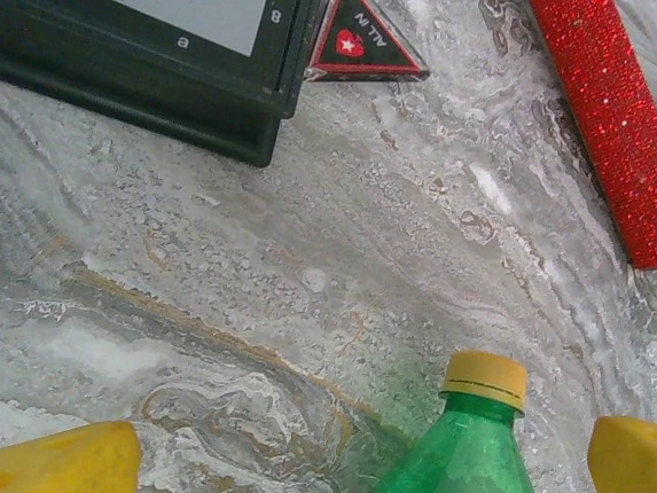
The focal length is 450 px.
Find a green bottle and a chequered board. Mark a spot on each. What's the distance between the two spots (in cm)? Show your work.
Green bottle: pixel (464, 482), depth ≈ 14.4 cm
Chequered board: pixel (143, 69), depth ≈ 14.5 cm
Difference in the image plane ≈ 16.9 cm
Depth difference = 14.5 - 14.4 = 0.1 cm
Straight-line distance = √(difference in the image plane² + depth difference²) = √(16.9² + 0.1²) = 16.9 cm
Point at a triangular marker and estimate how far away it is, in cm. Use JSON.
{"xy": [362, 48], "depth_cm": 21.8}
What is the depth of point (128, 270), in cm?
16.3
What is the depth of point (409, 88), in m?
0.234
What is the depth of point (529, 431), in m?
0.217
